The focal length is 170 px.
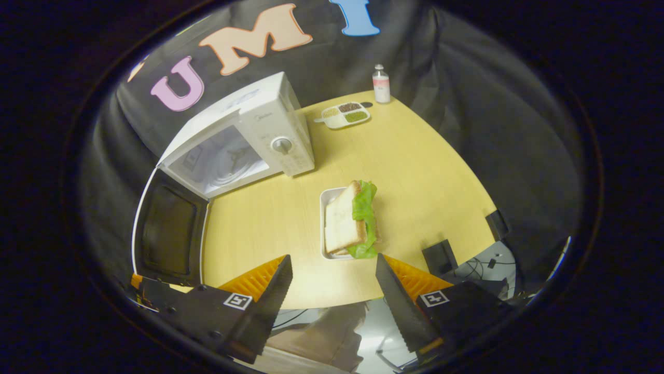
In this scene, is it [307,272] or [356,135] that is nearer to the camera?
[307,272]

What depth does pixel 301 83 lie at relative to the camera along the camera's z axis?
0.529m

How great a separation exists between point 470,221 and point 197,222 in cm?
76.0

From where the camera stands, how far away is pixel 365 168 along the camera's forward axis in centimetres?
41.1

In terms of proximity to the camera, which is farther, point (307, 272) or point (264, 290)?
point (307, 272)

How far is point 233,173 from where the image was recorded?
462mm

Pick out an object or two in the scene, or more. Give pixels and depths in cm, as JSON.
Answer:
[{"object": "small bottle", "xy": [381, 83], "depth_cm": 45.2}, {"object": "table", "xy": [414, 165], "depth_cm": 37.7}, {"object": "sandwich", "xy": [349, 217], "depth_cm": 24.8}, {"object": "white microwave", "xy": [259, 130], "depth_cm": 28.7}, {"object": "divided dish", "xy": [345, 114], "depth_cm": 53.0}, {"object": "white tray", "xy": [327, 200], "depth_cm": 36.0}]

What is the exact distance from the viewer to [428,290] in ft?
0.247

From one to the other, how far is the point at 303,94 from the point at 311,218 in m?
0.580

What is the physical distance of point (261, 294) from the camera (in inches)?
3.09

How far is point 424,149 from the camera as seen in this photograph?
0.392 metres

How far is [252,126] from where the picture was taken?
0.904 feet

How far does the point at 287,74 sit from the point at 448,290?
0.753 metres

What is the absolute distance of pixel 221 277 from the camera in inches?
13.34

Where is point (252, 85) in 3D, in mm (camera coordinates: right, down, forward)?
(-235, -357, 352)

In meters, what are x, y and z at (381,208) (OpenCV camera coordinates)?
(0.106, 0.041, 0.348)

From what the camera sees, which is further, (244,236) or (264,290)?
(244,236)

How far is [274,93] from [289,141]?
12.2 cm
